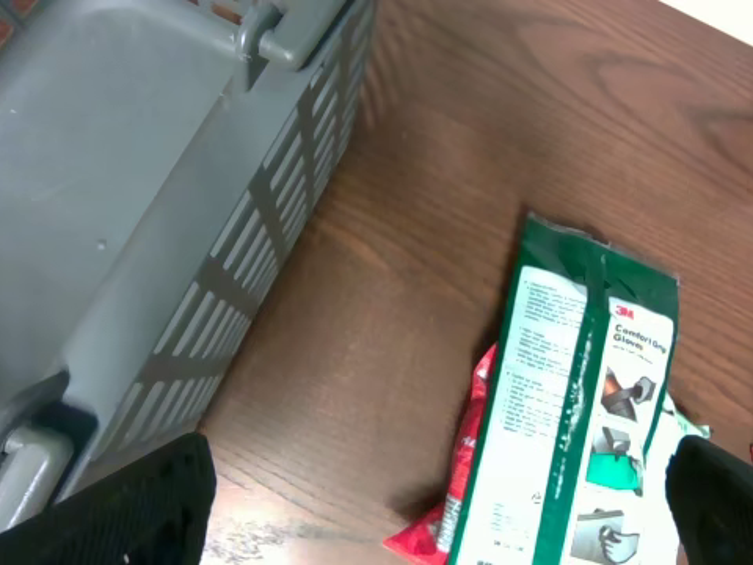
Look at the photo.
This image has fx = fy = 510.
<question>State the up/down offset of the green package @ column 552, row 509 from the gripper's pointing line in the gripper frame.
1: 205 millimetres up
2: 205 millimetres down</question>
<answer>2</answer>
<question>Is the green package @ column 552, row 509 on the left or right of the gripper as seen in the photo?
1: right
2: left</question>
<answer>1</answer>
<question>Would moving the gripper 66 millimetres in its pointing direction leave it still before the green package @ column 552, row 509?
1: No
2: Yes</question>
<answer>2</answer>
